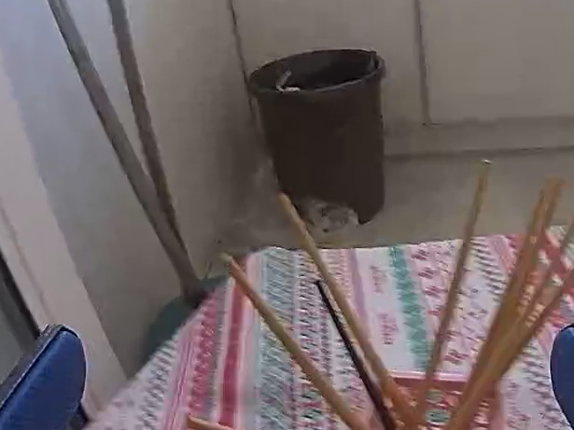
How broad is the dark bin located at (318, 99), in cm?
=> approximately 21.8 centimeters
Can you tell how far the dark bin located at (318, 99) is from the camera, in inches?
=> approximately 38.4 inches
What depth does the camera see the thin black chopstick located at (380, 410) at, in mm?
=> approximately 279 millimeters
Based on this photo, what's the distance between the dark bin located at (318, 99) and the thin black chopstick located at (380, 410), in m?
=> approximately 0.739 meters
